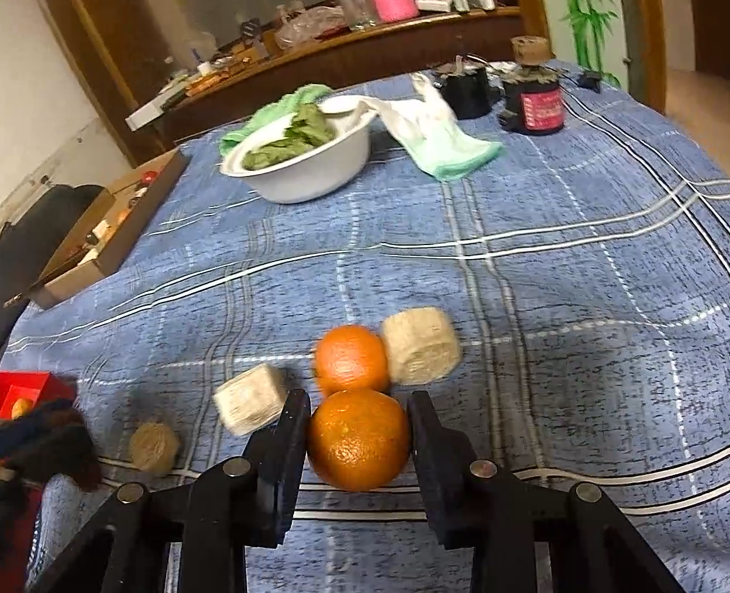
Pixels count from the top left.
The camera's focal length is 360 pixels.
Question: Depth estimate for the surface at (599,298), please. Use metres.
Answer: 0.151 meters

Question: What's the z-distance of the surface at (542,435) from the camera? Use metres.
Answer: 0.121 meters

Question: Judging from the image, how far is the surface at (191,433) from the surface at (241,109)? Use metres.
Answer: 0.846 meters

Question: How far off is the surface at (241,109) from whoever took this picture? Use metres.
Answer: 0.781 meters

